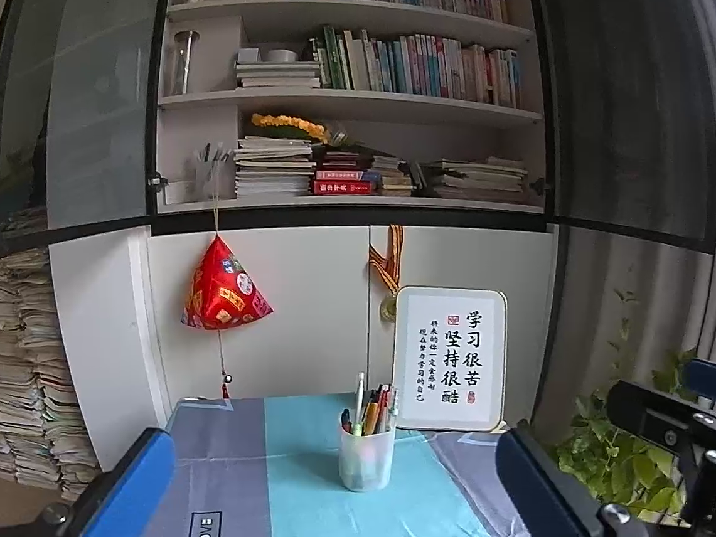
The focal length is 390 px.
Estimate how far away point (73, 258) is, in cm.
71.6
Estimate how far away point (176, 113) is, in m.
0.786
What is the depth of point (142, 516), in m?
0.083
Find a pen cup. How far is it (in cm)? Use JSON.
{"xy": [364, 456], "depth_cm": 45.2}
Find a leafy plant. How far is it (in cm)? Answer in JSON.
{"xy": [619, 467], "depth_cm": 59.8}
